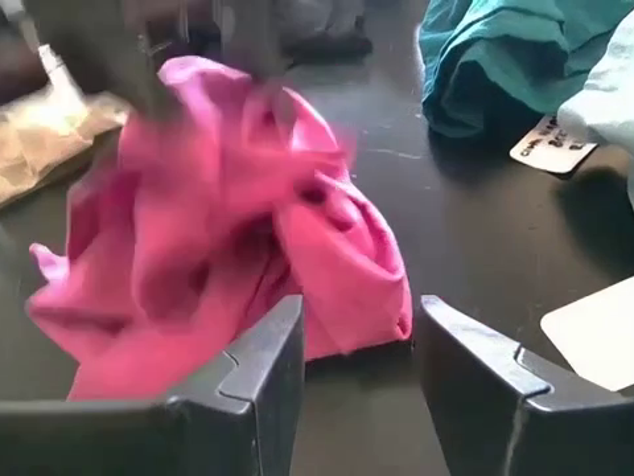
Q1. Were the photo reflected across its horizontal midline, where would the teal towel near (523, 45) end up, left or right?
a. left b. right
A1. b

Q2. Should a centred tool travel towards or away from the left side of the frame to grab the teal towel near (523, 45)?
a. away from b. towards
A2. a

